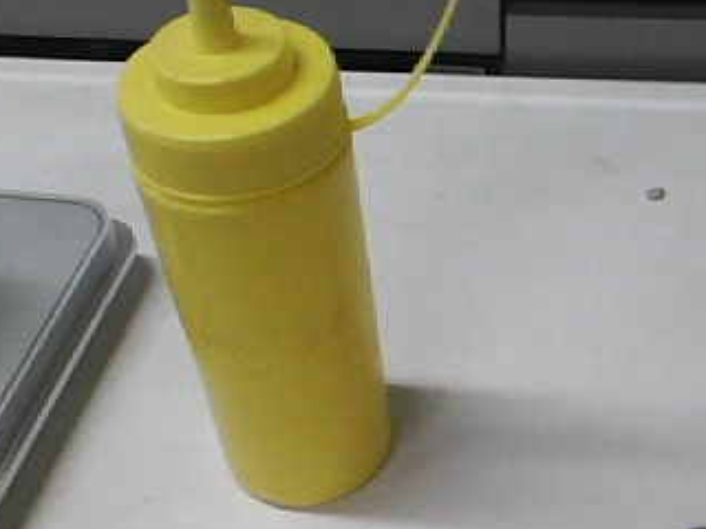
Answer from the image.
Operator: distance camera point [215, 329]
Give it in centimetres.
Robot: 33.0 cm.
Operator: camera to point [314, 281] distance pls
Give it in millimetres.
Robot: 321 mm.
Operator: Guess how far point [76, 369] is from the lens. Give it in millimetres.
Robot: 453 mm.
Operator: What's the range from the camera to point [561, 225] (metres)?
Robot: 0.488 m.
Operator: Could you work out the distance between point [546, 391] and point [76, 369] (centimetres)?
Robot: 19.2 cm.
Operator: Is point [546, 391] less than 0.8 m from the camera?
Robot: Yes.
